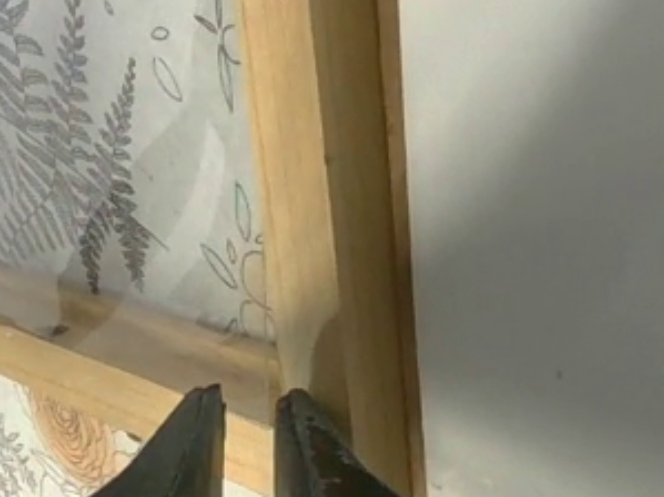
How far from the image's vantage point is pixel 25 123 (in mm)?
215

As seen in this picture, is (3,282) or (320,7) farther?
(3,282)

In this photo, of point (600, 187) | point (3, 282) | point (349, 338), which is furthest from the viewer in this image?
point (3, 282)

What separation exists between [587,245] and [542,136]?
0.047 feet

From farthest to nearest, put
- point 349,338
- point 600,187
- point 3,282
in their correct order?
point 3,282 > point 349,338 > point 600,187

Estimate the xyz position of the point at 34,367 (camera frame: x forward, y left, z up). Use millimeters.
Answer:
(214, 68, -27)

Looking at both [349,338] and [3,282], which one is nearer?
[349,338]

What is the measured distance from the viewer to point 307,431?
0.12m

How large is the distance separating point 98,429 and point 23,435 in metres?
0.05

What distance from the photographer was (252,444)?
0.553 ft

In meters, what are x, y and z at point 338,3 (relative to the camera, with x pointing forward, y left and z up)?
(0.130, -0.001, 0.033)

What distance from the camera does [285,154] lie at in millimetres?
137

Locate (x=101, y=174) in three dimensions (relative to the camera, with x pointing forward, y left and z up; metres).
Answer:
(0.199, 0.049, 0.015)

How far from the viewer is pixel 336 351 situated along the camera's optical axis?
0.462 feet

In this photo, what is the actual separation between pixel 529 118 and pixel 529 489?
52 mm

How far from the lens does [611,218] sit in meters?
0.12

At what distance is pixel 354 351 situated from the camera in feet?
0.46

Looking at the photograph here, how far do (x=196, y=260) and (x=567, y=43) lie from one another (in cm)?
9.1

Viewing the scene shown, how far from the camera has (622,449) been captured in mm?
124

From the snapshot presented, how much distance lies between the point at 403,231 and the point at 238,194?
1.62 inches

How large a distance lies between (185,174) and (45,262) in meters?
0.07

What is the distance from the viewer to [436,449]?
0.481 ft
